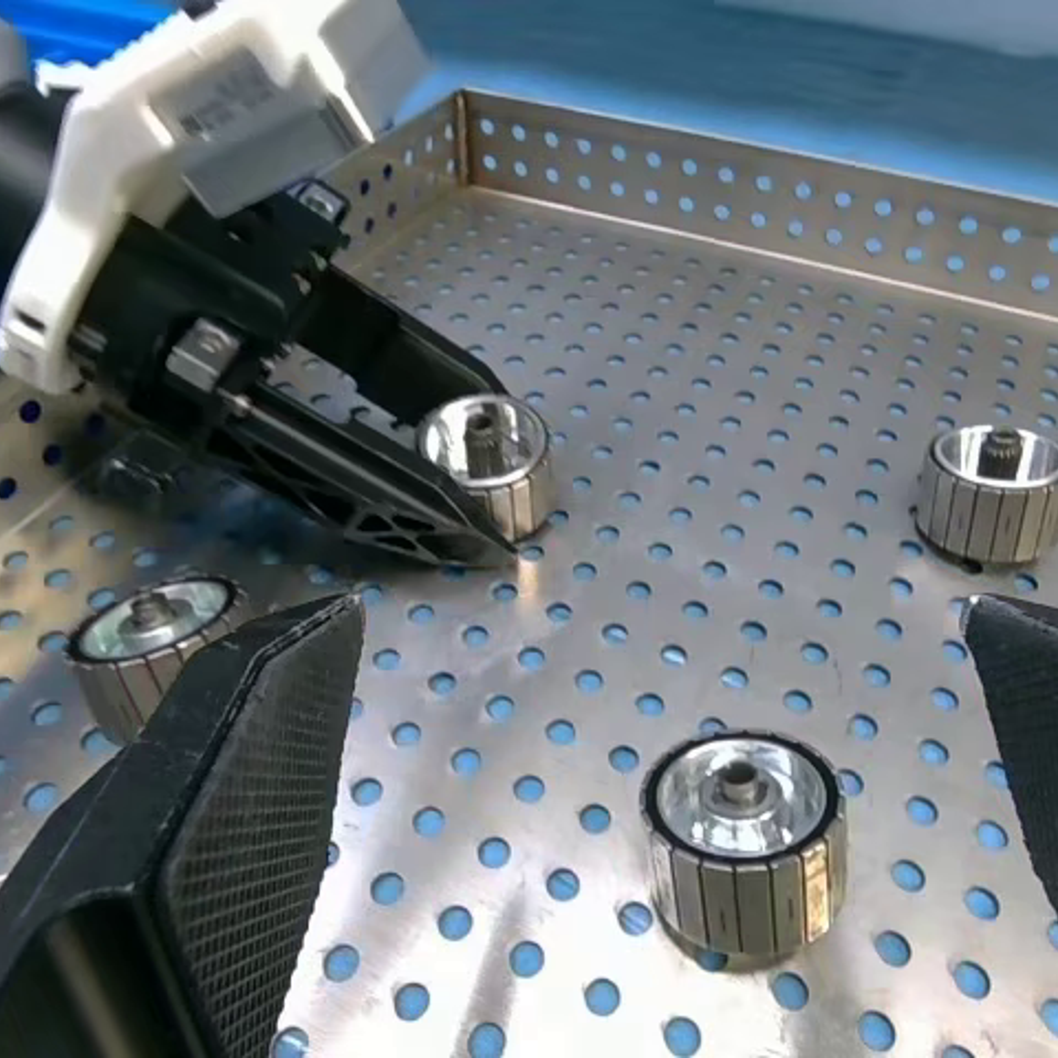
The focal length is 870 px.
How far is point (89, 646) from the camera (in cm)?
17.9
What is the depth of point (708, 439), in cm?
26.2
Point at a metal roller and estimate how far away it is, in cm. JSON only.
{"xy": [741, 805], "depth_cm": 15.1}
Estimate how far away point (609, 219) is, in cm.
36.7
